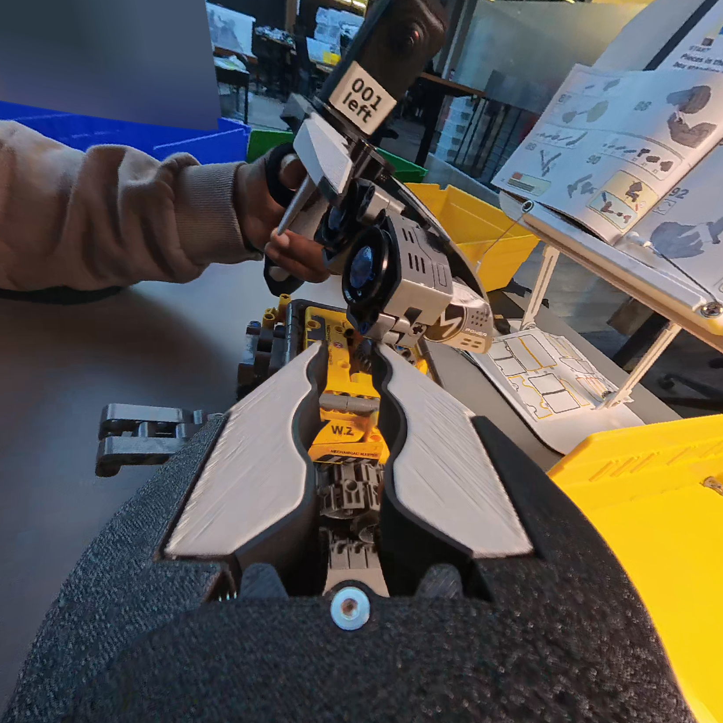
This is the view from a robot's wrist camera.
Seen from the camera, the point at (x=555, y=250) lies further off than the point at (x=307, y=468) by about 0.33 m.
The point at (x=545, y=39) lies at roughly 4.24 m from the camera.
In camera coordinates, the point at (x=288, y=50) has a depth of 4.67 m.
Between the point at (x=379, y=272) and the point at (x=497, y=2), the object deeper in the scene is the point at (x=497, y=2).
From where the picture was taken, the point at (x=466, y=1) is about 5.10 m away.
